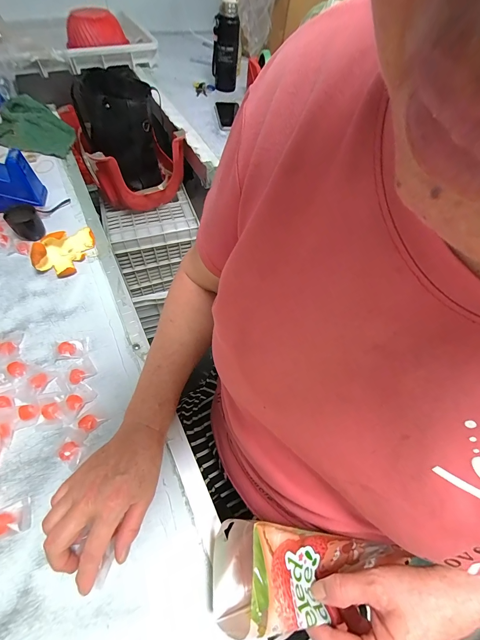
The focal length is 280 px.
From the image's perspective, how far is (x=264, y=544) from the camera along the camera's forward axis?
241 mm

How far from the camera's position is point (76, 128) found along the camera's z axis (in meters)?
0.79

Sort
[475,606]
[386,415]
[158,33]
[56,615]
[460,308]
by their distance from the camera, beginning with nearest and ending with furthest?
[460,308], [386,415], [475,606], [56,615], [158,33]

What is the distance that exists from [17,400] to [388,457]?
0.45 m

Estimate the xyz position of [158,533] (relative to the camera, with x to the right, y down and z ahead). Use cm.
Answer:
(-9.2, 24.1, 31.2)

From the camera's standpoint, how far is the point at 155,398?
13.40 inches

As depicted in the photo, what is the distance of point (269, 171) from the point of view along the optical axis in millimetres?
201

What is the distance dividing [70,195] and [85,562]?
66.2cm

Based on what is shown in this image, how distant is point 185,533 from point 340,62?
432 millimetres

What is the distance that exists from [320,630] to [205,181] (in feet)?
2.65

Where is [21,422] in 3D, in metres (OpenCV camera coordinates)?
(-0.285, 0.134, 0.358)

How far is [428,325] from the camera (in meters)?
0.15

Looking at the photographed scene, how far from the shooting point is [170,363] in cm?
35.5

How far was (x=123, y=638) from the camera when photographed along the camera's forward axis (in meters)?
0.27

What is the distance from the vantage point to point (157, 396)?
34.1 centimetres

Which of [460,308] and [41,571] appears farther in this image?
[41,571]

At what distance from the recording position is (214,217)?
277mm

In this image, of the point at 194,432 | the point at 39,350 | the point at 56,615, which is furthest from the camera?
the point at 194,432

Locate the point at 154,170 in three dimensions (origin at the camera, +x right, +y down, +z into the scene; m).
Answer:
(-0.265, -0.457, 0.860)

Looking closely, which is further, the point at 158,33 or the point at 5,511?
the point at 158,33

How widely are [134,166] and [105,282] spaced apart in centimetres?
47.9

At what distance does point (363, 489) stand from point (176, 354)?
0.24 m

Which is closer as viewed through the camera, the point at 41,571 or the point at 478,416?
the point at 478,416
